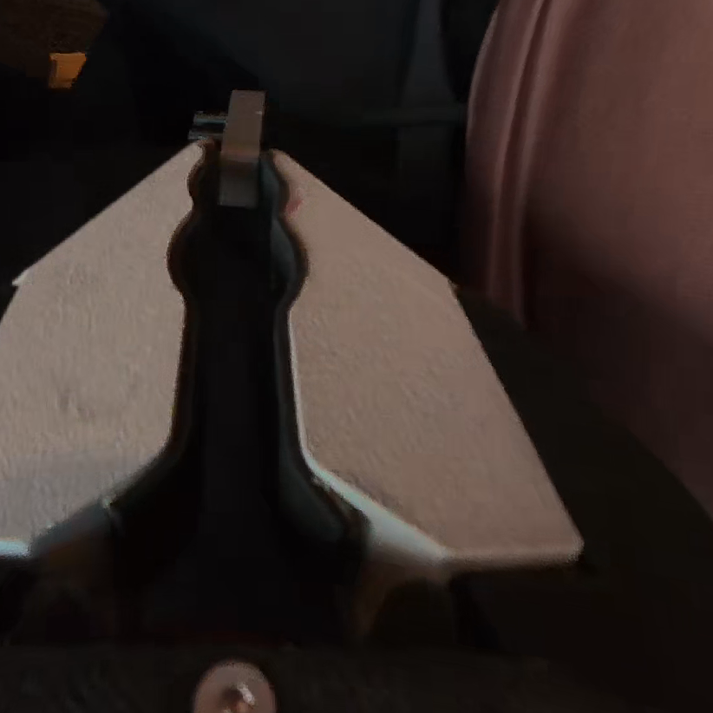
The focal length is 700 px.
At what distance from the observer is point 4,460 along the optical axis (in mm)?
70

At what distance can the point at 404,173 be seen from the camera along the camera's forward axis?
179mm

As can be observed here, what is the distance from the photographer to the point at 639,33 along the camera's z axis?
0.136 m

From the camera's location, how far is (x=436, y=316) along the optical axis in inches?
3.72

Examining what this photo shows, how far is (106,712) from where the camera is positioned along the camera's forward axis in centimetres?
5.3

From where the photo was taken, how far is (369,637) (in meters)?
0.066

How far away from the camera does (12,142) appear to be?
0.732ft

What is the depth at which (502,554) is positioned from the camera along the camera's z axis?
7.1 centimetres
